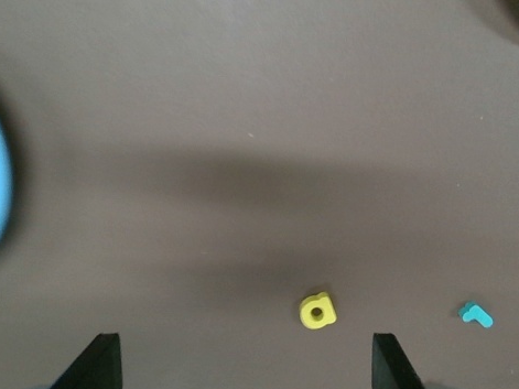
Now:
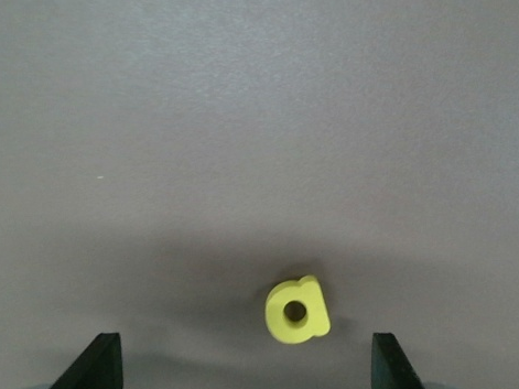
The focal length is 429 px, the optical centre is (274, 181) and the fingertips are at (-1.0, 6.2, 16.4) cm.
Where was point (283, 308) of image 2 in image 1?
[310, 311]
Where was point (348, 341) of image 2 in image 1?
[346, 324]
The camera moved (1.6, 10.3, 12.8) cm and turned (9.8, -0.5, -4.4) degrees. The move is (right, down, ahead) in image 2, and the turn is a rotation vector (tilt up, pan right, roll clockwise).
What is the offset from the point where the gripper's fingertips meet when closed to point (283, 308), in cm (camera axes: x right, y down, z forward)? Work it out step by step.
In image 1: (310, 311)
Lens distortion: small
Corrected for the turn = (310, 311) rotated by (-9.8, 0.5, 4.4) degrees = (303, 399)
Parallax in y = 399 - 308 = 91 px
Pixels from centre = 399 - 181 = 218 px
Depth = (focal length * move down - pixels from centre * move ahead) / parallax = (429 * 10.3 - 218 * 12.8) / 91 = (4418.7 - 2790.4) / 91 = 1628.3 / 91 = 17.9 cm
Right of the camera = (x - centre x) * depth / focal length = (283 - 274) * 17.9 / 429 = 0.4 cm
Down from the camera = (y - centre y) * depth / focal length = (308 - 181) * 17.9 / 429 = 5.3 cm
From the fingertips = (right, down, depth) - fingertips = (0.4, 5.3, 17.9) - (-1.0, 6.2, 16.4) = (1.4, -0.9, 1.5) cm
Between the fingers? no
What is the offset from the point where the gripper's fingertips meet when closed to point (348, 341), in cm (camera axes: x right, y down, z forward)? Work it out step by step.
In image 1: (346, 324)
Lens distortion: small
Corrected for the turn = (346, 324) rotated by (-9.8, 0.5, 4.4) degrees = (341, 417)
Parallax in y = 417 - 341 = 76 px
Pixels from centre = 417 - 181 = 236 px
Depth = (focal length * move down - pixels from centre * move ahead) / parallax = (429 * 10.3 - 236 * 12.8) / 76 = (4418.7 - 3020.8) / 76 = 1397.9 / 76 = 18.4 cm
Right of the camera = (x - centre x) * depth / focal length = (348 - 274) * 18.4 / 429 = 3.2 cm
Down from the camera = (y - centre y) * depth / focal length = (341 - 181) * 18.4 / 429 = 6.9 cm
From the fingertips = (right, down, depth) - fingertips = (3.2, 6.9, 18.4) - (-1.0, 6.2, 16.4) = (4.2, 0.7, 2.0) cm
Between the fingers? no
